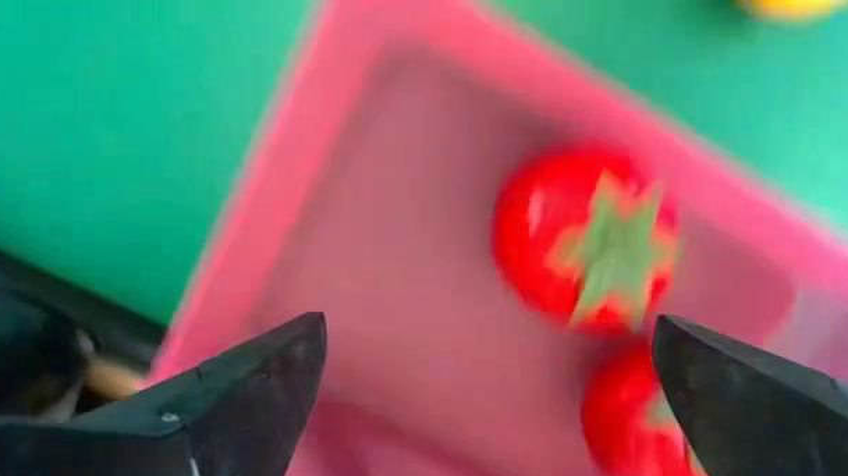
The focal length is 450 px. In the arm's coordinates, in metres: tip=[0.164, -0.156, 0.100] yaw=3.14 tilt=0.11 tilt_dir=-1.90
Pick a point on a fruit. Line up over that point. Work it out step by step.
Fruit: pixel (585, 220)
Going straight down, the gripper lands at: (446, 239)
Error right in the picture: about 0.048 m
Error up in the picture: about 0.017 m
Picture right, in the arm's axes = (cos(yaw), sin(yaw)) = (cos(3.14), sin(3.14)) = (-1.000, 0.002)
Picture up, in the arm's axes = (-sin(yaw), cos(yaw)) = (-0.002, -1.000)
Move = error right * picture right + error up * picture up = 0.048 * (-1.000, 0.002) + 0.017 * (-0.002, -1.000) = (-0.048, -0.017) m
Goal = tip + move = (0.164, -0.156) + (-0.048, -0.017) = (0.116, -0.173) m
Length of the move = sqrt((-0.048)^2 + (-0.017)^2) = 0.051 m
Lined up to begin with (within 0.02 m)? 0.051 >= 0.02, so no
